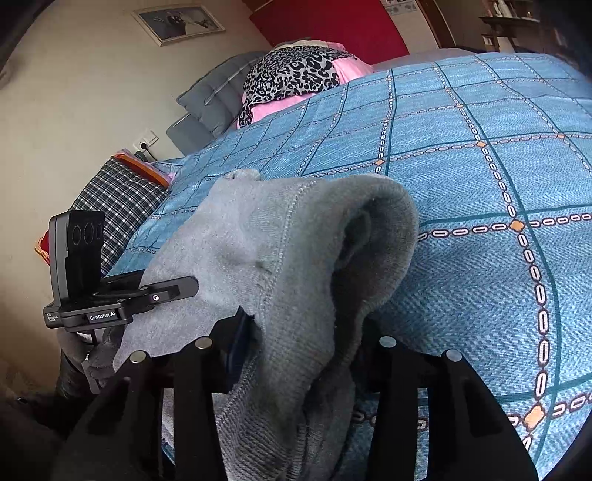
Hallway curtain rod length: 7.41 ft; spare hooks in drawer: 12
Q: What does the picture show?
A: A gripper holds a grey cloth over a bed with a blue patterned cover, with another gripper-like device at the left and pillows and bundled fabric behind.
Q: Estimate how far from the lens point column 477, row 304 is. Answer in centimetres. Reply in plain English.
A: The range from the camera to point column 477, row 304 is 8.8 cm.
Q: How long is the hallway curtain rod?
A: 7.41 ft
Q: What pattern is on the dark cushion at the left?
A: It has a black-and-white checked pattern.
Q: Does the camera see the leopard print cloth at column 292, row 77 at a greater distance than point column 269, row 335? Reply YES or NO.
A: YES
